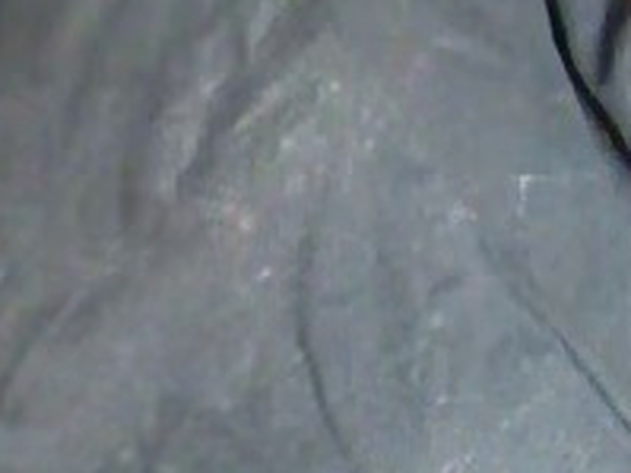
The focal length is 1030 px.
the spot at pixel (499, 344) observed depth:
11 in.
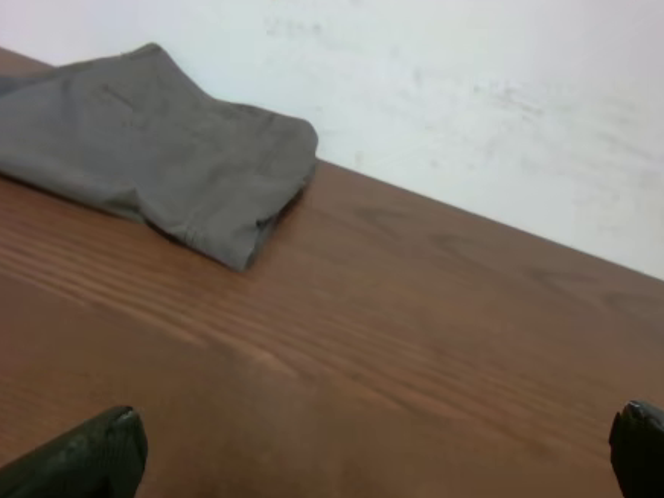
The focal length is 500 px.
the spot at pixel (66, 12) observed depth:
24 in.
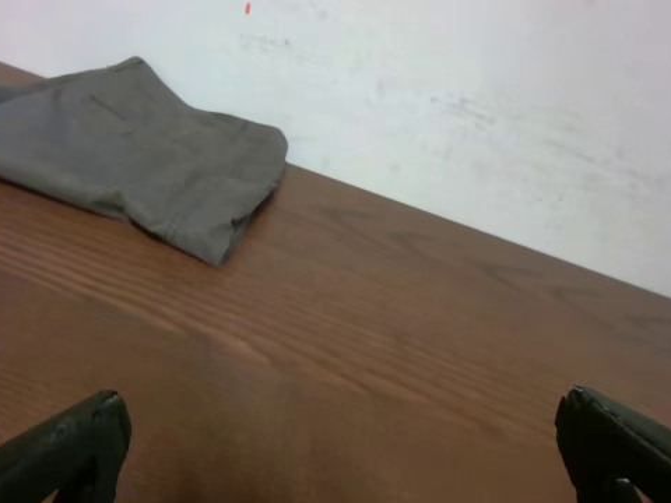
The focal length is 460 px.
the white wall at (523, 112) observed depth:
21 in.
